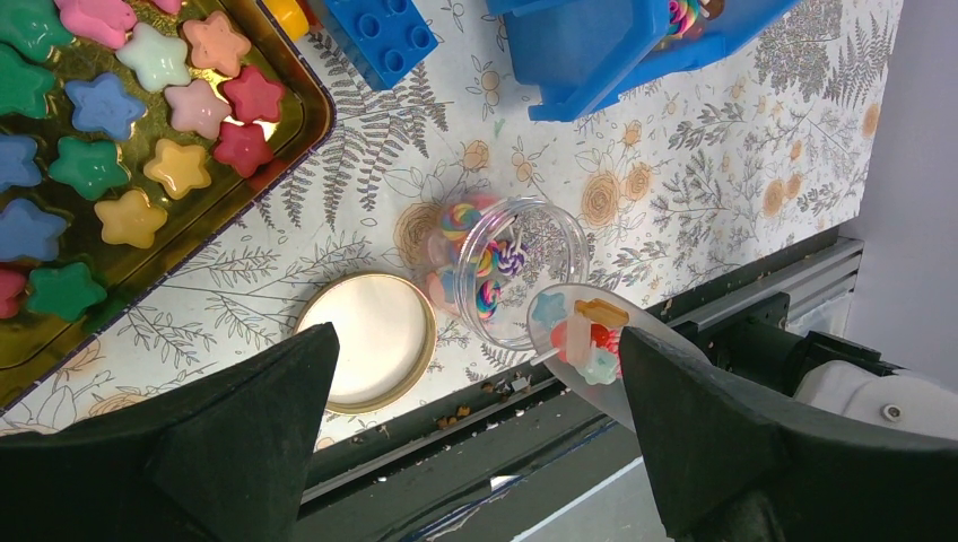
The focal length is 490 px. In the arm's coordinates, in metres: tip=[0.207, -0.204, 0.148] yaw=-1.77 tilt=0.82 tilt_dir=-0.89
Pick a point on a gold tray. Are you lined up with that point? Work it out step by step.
Gold tray: at (41, 339)
Spot straight below the gripper: (330, 251)
Gap right in the picture: about -0.121 m
Gap up in the picture: about -0.018 m
Picture right, in the arm's axes = (cos(yaw), sin(yaw)) = (cos(-1.77), sin(-1.77)) = (-0.198, -0.980)
Picture up, in the arm's axes = (-sin(yaw), cos(yaw)) = (0.980, -0.198)
Move = gap right * picture right + gap up * picture up = -0.121 * (-0.198, -0.980) + (-0.018) * (0.980, -0.198) = (0.006, 0.122) m
New position = tip + move = (0.207, -0.204) + (0.006, 0.122) = (0.213, -0.082) m
Length of the move = sqrt(0.006^2 + 0.122^2) = 0.122 m
Lined up (within 0.02 m)? 0.122 >= 0.02, so no
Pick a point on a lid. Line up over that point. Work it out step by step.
Lid: at (374, 305)
Spot straight below the gripper: (330, 251)
Gap right in the picture: about 0.022 m
Gap up in the picture: about -0.034 m
Picture right, in the arm's axes = (cos(yaw), sin(yaw)) = (cos(-1.77), sin(-1.77)) = (-0.198, -0.980)
Picture up, in the arm's axes = (-sin(yaw), cos(yaw)) = (0.980, -0.198)
Move = gap right * picture right + gap up * picture up = 0.022 * (-0.198, -0.980) + (-0.034) * (0.980, -0.198) = (-0.038, -0.015) m
New position = tip + move = (0.207, -0.204) + (-0.038, -0.015) = (0.169, -0.219) m
Length of the move = sqrt((-0.038)^2 + (-0.015)^2) = 0.041 m
Already lined up (within 0.02 m)? 0.041 >= 0.02, so no
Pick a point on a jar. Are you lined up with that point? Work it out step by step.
Jar: at (507, 245)
Spot straight below the gripper: (330, 251)
Gap right in the picture: about 0.104 m
Gap up in the picture: about -0.005 m
Picture right, in the arm's axes = (cos(yaw), sin(yaw)) = (cos(-1.77), sin(-1.77)) = (-0.198, -0.980)
Picture up, in the arm's axes = (-sin(yaw), cos(yaw)) = (0.980, -0.198)
Move = gap right * picture right + gap up * picture up = 0.104 * (-0.198, -0.980) + (-0.005) * (0.980, -0.198) = (-0.025, -0.101) m
New position = tip + move = (0.207, -0.204) + (-0.025, -0.101) = (0.182, -0.305) m
Length of the move = sqrt((-0.025)^2 + (-0.101)^2) = 0.104 m
Lined up (within 0.02 m)? 0.104 >= 0.02, so no
